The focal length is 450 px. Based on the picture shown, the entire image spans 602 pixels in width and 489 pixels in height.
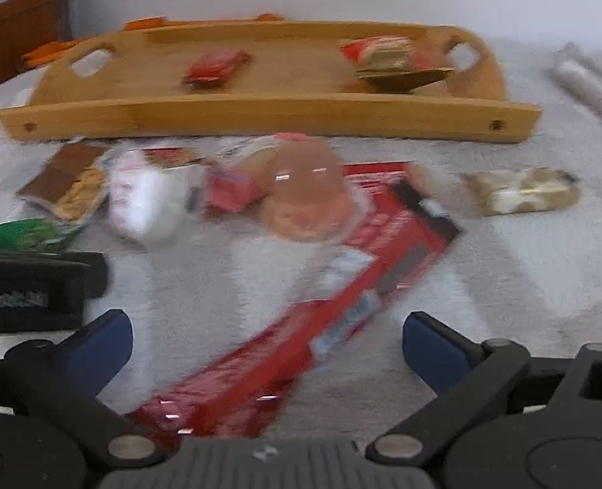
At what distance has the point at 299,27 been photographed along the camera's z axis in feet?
1.478

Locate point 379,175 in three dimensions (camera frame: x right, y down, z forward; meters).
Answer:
(0.040, -0.034, 0.228)

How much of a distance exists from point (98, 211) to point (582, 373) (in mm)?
224

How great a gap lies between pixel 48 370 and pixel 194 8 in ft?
2.195

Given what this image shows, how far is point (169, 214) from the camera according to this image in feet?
0.615

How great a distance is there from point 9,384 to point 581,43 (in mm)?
581

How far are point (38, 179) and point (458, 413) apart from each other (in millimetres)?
248

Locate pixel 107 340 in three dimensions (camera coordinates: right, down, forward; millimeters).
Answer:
(-53, 27, 117)

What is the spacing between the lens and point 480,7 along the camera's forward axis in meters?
0.457

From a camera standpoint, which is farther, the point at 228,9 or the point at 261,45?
the point at 228,9

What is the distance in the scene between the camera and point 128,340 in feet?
0.432

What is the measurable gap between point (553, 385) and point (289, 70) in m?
0.331

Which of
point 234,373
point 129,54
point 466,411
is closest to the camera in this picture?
point 466,411

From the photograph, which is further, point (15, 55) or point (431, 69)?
point (15, 55)

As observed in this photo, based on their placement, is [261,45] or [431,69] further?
[261,45]

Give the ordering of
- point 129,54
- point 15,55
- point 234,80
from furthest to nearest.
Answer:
1. point 15,55
2. point 129,54
3. point 234,80

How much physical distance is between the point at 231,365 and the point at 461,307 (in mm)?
91

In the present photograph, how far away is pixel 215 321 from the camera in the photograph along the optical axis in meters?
0.172

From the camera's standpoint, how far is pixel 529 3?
0.427 m

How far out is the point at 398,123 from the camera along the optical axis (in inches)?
10.37

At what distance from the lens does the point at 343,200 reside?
0.658 feet

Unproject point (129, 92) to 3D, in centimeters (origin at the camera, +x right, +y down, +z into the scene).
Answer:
(-13.6, -12.0, 33.2)

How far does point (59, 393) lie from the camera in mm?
68
